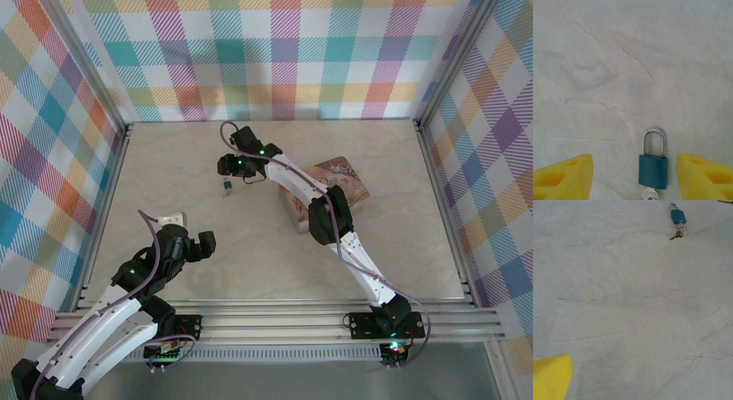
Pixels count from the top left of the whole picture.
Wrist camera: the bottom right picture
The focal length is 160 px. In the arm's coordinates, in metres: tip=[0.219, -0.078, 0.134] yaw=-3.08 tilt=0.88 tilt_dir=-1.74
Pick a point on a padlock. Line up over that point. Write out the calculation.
Padlock: at (678, 217)
Where the gripper would land: (628, 365)
Gap right in the picture ≈ 0.075 m
Gap up in the picture ≈ 0.246 m
Picture right, in the arm's axes = (cos(yaw), sin(yaw)) = (cos(-3.08), sin(-3.08)) = (-0.998, -0.062)
Picture up, in the arm's axes = (-sin(yaw), cos(yaw)) = (0.062, -0.998)
Move = gap right × picture right + gap up × picture up = 0.075 × (-0.998, -0.062) + 0.246 × (0.062, -0.998) = (-0.060, -0.250) m
Target = tip + move = (0.219, -0.078) + (-0.060, -0.250) = (0.159, -0.328) m
Length of the move = √((-0.060)² + (-0.250)²) = 0.257 m
Lined up before moving (within 0.02 m)? 0.257 ≥ 0.02, so no
